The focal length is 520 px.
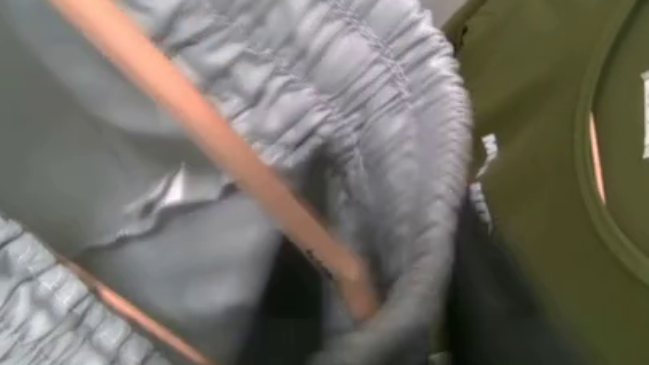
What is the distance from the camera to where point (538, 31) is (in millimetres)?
451

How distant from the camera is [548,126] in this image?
40.7 centimetres

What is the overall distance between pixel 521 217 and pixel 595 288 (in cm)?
9.3

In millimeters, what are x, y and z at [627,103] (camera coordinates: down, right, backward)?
(-54, 209, -353)

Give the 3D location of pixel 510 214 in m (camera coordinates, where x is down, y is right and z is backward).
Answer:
(0.026, 0.153, -0.426)

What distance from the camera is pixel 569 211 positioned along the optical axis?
36.3 cm

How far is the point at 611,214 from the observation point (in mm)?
338

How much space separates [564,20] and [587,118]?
10.5 centimetres

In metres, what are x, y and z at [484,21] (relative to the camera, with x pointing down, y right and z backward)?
(-0.169, 0.168, -0.537)

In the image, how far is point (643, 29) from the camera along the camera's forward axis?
0.359 m

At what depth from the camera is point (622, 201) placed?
13.15 inches

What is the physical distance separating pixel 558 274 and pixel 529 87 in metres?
0.169

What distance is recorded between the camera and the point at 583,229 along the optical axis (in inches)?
13.64

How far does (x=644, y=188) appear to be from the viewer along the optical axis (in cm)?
32.3

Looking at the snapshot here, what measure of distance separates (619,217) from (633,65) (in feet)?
0.363

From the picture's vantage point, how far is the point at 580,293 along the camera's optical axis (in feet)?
1.110
